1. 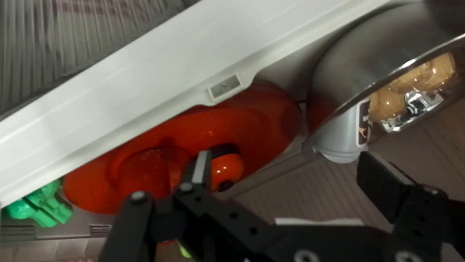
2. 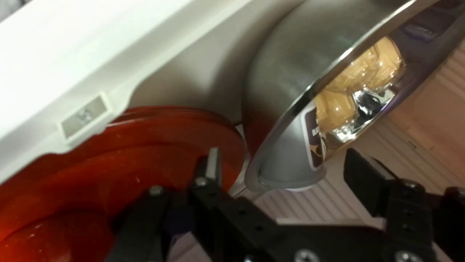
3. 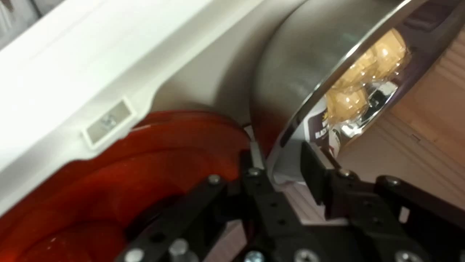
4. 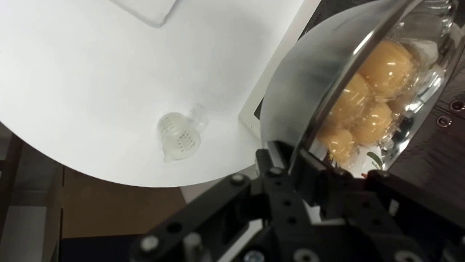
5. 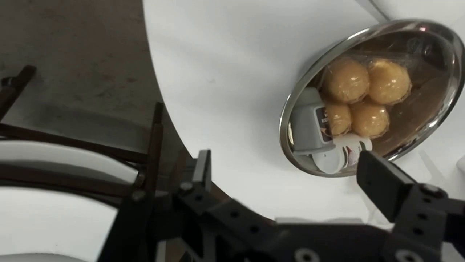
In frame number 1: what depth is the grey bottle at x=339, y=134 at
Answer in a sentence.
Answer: The estimated depth of the grey bottle at x=339, y=134 from the camera is 21.2 cm.
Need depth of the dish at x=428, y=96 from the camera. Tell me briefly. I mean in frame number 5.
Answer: The camera depth at the dish at x=428, y=96 is 34.6 cm.
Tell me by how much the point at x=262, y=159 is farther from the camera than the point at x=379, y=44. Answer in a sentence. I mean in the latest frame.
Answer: Along the viewing axis, the point at x=262, y=159 lies beyond the point at x=379, y=44 by 12.2 cm.
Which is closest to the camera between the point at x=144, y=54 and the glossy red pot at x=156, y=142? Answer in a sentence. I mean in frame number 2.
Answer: Of the point at x=144, y=54 and the glossy red pot at x=156, y=142, the shallower in depth is the point at x=144, y=54.
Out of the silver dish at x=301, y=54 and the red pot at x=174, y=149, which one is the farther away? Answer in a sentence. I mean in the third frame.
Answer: Of the pair the silver dish at x=301, y=54 and the red pot at x=174, y=149, the one farther out is the red pot.
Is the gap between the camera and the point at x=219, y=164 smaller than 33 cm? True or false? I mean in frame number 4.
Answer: false
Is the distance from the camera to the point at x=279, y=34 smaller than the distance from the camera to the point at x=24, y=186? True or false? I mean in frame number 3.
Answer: false
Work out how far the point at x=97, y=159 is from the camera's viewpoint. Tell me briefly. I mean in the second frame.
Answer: The point at x=97, y=159 sits 17.2 cm from the camera.
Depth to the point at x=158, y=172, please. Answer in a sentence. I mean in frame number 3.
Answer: The estimated depth of the point at x=158, y=172 from the camera is 20.7 cm.
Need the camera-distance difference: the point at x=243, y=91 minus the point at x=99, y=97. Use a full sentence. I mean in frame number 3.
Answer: The depth of the point at x=243, y=91 minus the depth of the point at x=99, y=97 comes out to 11.1 cm.
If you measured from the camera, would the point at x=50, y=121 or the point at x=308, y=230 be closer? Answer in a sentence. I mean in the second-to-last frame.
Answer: Weighing the point at x=50, y=121 against the point at x=308, y=230 for camera distance, the nearer is the point at x=308, y=230.
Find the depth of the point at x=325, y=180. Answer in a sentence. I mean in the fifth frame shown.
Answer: From the look of it, the point at x=325, y=180 is 49.1 cm from the camera.
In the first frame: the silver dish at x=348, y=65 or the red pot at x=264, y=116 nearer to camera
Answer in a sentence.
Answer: Of the silver dish at x=348, y=65 and the red pot at x=264, y=116, the shallower in depth is the silver dish.
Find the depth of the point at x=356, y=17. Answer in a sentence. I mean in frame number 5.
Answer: The image puts the point at x=356, y=17 at a depth of 30.1 cm.
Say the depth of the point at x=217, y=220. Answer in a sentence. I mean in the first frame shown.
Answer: The camera is separated from the point at x=217, y=220 by 8.9 cm.
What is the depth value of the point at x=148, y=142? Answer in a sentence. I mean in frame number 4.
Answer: The z-distance from the camera to the point at x=148, y=142 is 63.6 cm.
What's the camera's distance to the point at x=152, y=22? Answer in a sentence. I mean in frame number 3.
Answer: The distance from the camera to the point at x=152, y=22 is 10.5 cm.
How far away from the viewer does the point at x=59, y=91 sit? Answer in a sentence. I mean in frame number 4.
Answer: From the lens, the point at x=59, y=91 is about 48.4 cm away.
